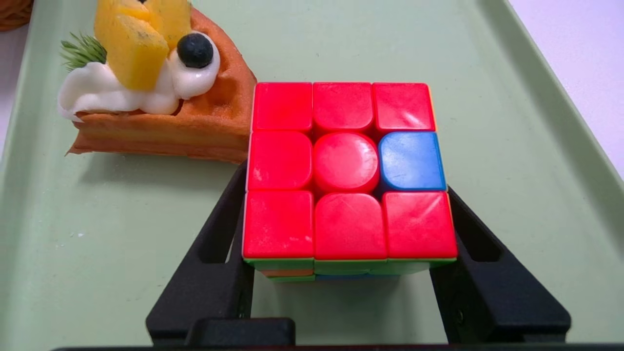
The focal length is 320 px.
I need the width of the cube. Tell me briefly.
Approximately 1.9 centimeters.
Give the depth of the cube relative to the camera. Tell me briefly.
Its depth is about 9.2 centimeters.
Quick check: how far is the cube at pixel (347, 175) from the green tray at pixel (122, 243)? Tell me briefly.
approx 11.4 centimeters
